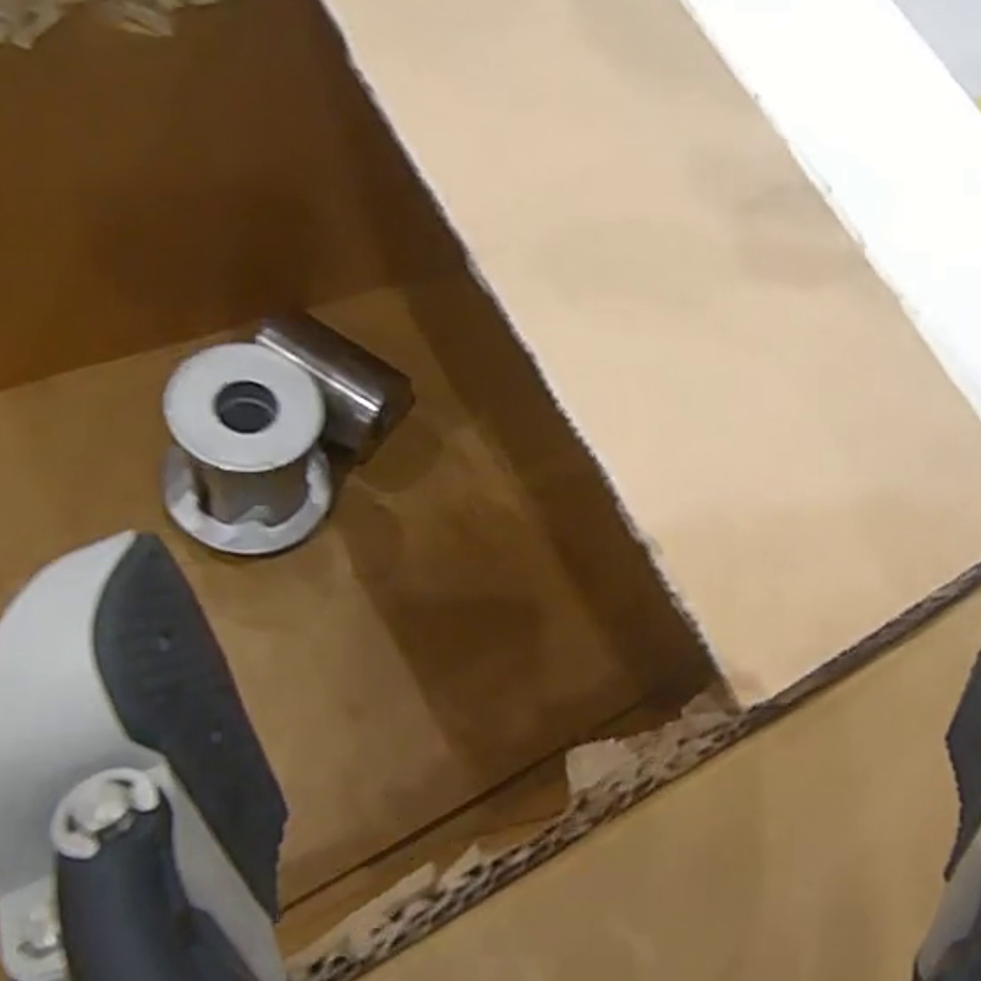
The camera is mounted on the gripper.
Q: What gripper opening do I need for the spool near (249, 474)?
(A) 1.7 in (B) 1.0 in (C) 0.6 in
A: (A)
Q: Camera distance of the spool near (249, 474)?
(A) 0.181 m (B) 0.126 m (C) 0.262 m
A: (C)
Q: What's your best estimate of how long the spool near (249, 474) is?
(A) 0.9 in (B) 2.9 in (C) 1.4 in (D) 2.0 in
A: (B)
